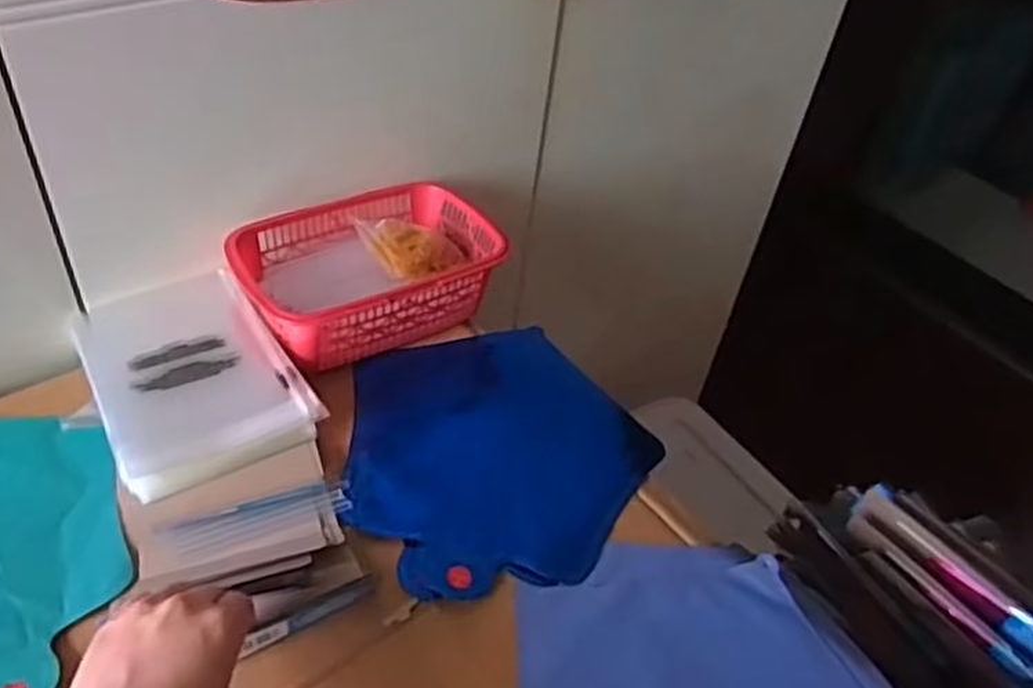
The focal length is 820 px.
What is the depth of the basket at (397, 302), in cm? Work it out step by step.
Endpoints: (251, 306), (499, 229)
Actual size ≈ 22.2 cm
Apparent size = sqrt((499 - 251)^2 + (306 - 229)^2) = 260 px
Depth = focal length * actual size / apparent size = 820 * 22.2 / 260 = 70.0 cm
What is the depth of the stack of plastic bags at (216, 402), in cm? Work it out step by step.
Endpoints: (118, 478), (318, 397)
Actual size ≈ 16.5 cm
Apparent size = sqrt((318 - 118)^2 + (478 - 397)^2) = 216 px
Depth = focal length * actual size / apparent size = 820 * 16.5 / 216 = 62.6 cm
